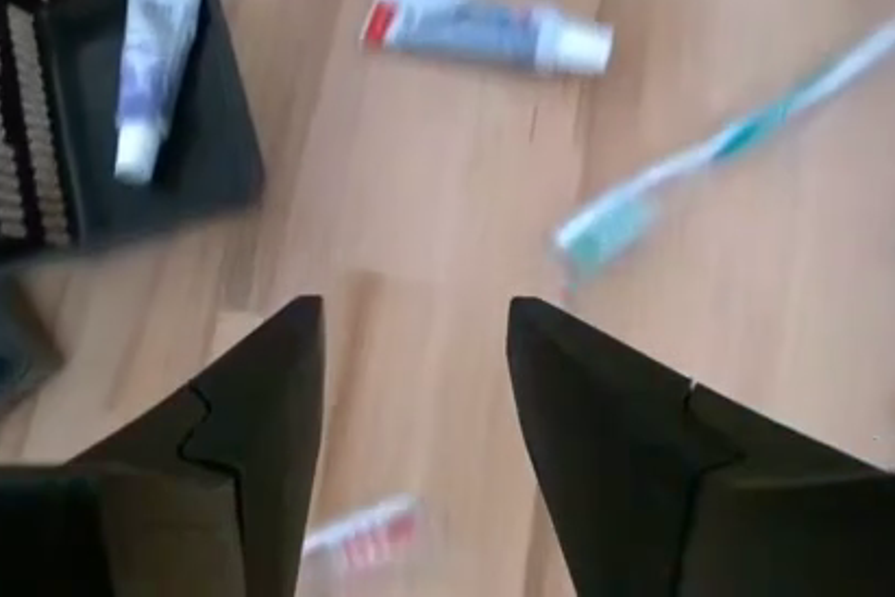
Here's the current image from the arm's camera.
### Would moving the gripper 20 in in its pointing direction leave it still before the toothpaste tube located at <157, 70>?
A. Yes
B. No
B

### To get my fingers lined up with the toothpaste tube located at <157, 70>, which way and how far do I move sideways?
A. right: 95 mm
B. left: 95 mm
B

